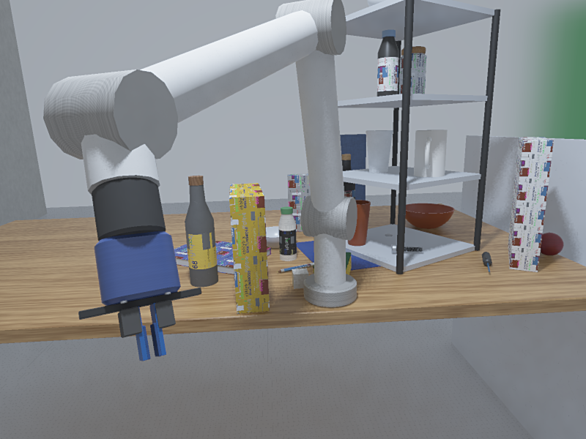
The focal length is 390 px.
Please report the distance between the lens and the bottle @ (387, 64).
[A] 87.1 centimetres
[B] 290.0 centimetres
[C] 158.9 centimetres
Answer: [A] 87.1 centimetres
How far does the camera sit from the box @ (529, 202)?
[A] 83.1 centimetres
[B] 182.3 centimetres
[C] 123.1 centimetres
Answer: [A] 83.1 centimetres
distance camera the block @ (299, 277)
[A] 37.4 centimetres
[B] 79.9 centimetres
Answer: [B] 79.9 centimetres
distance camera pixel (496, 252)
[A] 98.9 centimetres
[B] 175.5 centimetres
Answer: [A] 98.9 centimetres
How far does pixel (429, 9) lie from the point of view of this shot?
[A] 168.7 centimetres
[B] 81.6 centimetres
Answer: [B] 81.6 centimetres
